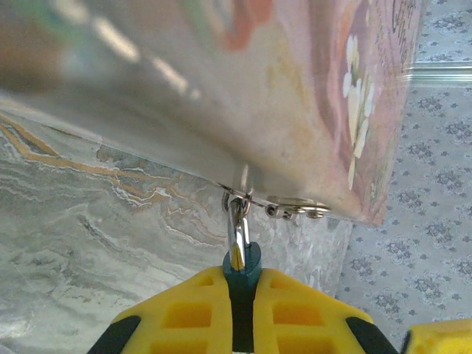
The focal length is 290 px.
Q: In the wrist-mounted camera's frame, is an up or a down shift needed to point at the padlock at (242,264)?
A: up
